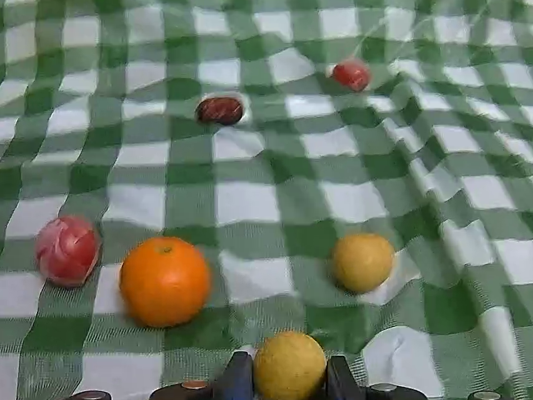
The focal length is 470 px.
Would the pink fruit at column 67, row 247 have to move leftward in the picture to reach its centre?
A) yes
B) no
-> B)
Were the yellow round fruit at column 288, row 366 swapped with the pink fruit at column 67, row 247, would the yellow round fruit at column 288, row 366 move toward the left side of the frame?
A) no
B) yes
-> B)
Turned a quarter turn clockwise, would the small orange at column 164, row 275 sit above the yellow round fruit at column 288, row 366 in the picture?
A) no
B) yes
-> B)
